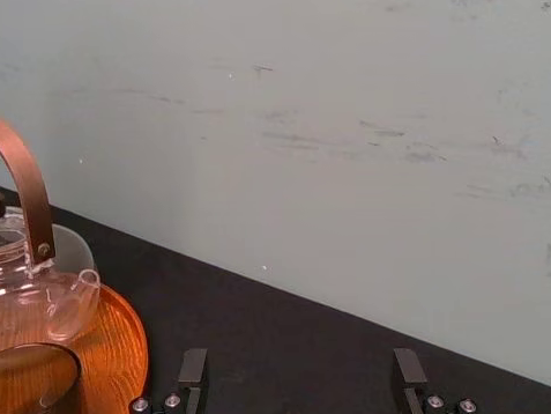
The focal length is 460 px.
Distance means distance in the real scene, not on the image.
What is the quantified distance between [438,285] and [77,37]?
49.0 cm

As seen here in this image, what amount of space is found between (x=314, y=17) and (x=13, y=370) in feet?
1.138

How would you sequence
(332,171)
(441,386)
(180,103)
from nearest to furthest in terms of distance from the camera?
(441,386)
(332,171)
(180,103)

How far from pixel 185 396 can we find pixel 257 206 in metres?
0.332

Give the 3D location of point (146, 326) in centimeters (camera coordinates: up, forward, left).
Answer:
(-10.9, 41.3, 11.8)

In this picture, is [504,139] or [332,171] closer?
[504,139]

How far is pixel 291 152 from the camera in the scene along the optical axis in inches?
17.34

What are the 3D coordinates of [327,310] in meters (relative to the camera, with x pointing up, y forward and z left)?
(-0.104, 0.452, -0.052)

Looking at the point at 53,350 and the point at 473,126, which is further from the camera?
the point at 473,126

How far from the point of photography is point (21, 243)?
13.55 inches

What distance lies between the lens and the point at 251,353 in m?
0.384

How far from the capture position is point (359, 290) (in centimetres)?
44.4

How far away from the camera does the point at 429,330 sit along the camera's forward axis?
418 mm

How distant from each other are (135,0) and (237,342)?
36.8 centimetres

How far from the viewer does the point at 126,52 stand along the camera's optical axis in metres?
0.518

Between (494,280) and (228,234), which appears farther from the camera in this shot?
(228,234)

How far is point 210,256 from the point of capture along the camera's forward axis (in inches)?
21.03

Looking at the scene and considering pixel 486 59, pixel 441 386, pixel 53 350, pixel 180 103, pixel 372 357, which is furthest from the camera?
pixel 180 103

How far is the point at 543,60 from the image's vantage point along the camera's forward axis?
12.44 inches

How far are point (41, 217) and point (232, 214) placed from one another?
21.4 centimetres

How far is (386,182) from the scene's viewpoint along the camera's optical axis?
1.311 feet

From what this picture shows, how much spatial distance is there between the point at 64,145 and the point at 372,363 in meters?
0.492

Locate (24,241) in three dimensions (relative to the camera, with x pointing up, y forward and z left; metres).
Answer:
(-0.026, 0.346, 0.190)
